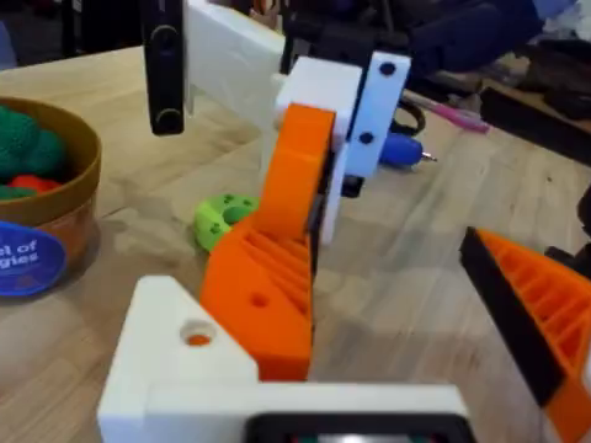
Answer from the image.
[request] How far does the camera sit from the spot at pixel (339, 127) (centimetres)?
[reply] 17.9
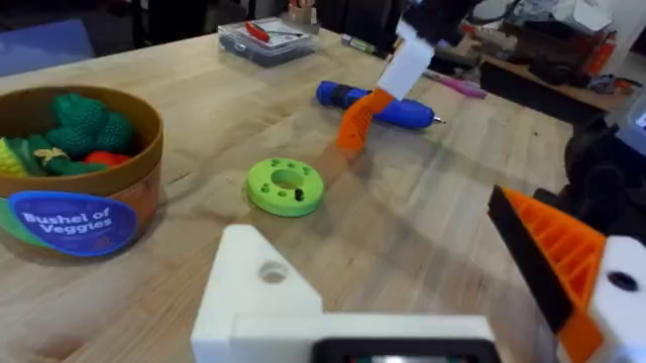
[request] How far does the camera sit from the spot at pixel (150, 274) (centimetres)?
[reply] 31.0
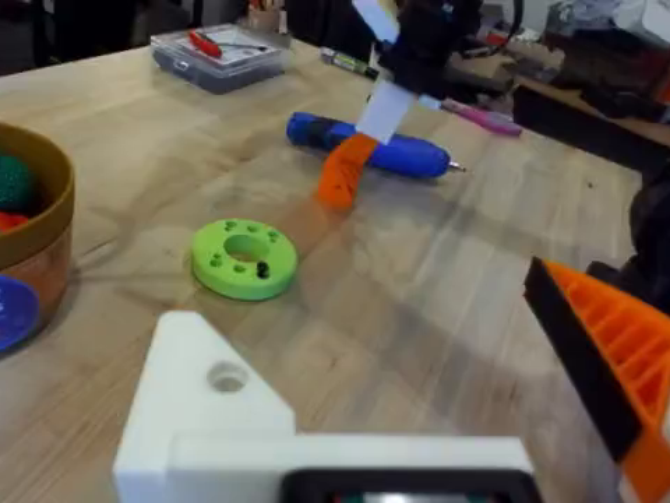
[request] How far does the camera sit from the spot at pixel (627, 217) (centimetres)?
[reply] 72.2
